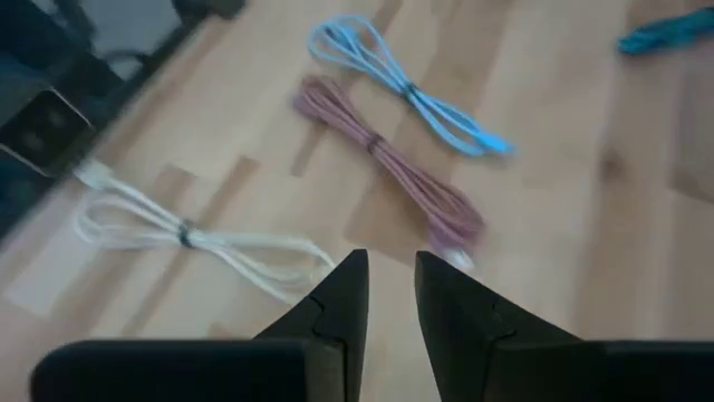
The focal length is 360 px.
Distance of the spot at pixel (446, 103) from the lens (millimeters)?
262 millimeters
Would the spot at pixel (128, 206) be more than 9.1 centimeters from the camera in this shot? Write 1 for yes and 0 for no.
1
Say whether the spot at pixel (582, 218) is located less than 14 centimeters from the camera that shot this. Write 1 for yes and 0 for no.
0
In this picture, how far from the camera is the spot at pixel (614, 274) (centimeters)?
20.7 centimeters
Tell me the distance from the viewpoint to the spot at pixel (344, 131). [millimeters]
247 millimeters
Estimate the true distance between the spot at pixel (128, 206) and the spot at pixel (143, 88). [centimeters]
10.0 centimeters
